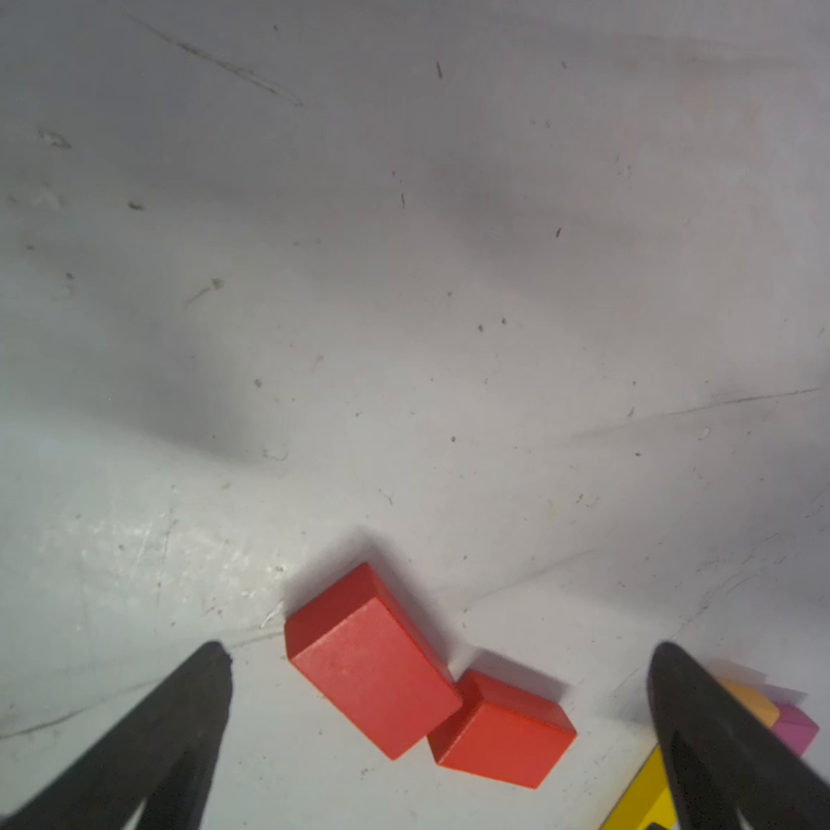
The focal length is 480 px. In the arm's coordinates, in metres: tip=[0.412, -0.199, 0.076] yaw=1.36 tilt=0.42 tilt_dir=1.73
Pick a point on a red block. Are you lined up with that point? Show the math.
Red block: at (506, 740)
Where the gripper would land: (374, 520)
Gap right in the image ≈ 0.042 m
Gap up in the image ≈ -0.092 m
Image right, in the arm's axes = (cos(yaw), sin(yaw)) = (cos(1.36), sin(1.36)) = (0.209, 0.978)
Image up, in the arm's axes = (-sin(yaw), cos(yaw)) = (-0.978, 0.209)
Move = gap right × image right + gap up × image up = 0.042 × (0.209, 0.978) + (-0.092) × (-0.978, 0.209) = (0.099, 0.022) m
Target = tip + move = (0.412, -0.199) + (0.099, 0.022) = (0.511, -0.177) m
Distance to move = √(0.099² + 0.022²) = 0.101 m
Lined up (within 0.02 m)? 0.101 ≥ 0.02, so no
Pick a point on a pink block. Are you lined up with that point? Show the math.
Pink block: at (792, 725)
Where the gripper would land: (374, 520)
Gap right in the image ≈ 0.235 m
Gap up in the image ≈ -0.179 m
Image right, in the arm's axes = (cos(yaw), sin(yaw)) = (cos(1.36), sin(1.36)) = (0.209, 0.978)
Image up, in the arm's axes = (-sin(yaw), cos(yaw)) = (-0.978, 0.209)
Move = gap right × image right + gap up × image up = 0.235 × (0.209, 0.978) + (-0.179) × (-0.978, 0.209) = (0.224, 0.192) m
Target = tip + move = (0.412, -0.199) + (0.224, 0.192) = (0.636, -0.007) m
Distance to move = √(0.224² + 0.192²) = 0.295 m
Lined up (within 0.02 m)? 0.295 ≥ 0.02, so no
